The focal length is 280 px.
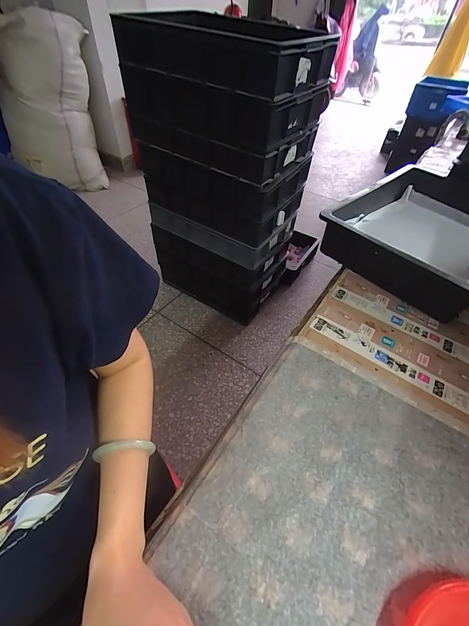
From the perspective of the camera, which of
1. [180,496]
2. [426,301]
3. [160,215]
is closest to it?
[180,496]

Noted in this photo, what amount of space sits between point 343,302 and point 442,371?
184mm

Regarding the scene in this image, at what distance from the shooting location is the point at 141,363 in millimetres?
352

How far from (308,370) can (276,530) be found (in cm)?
19.6

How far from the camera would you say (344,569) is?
0.893ft

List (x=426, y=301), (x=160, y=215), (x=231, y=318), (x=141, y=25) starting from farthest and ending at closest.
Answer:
1. (x=231, y=318)
2. (x=160, y=215)
3. (x=141, y=25)
4. (x=426, y=301)

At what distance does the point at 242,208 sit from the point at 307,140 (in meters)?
0.386

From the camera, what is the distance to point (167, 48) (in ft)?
2.931

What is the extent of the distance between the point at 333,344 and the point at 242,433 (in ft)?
0.676

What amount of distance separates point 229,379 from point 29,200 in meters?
1.159

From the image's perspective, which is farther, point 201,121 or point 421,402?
point 201,121

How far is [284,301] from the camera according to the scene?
5.470ft

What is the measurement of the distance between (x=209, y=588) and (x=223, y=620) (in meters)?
0.024

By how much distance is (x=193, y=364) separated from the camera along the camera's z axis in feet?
4.265

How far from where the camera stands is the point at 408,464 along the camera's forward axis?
0.338 metres

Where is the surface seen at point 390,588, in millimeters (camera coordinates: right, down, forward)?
(146, 259, 265)

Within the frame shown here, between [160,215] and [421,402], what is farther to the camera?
[160,215]

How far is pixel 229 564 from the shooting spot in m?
0.266

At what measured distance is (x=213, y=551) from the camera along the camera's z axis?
272 millimetres

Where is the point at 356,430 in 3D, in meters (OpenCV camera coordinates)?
(0.156, 0.150, 0.359)

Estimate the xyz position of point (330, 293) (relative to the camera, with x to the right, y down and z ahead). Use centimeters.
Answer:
(18.4, -3.8, 53.8)

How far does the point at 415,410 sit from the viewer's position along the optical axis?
38.6 cm

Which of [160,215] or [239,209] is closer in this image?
[239,209]
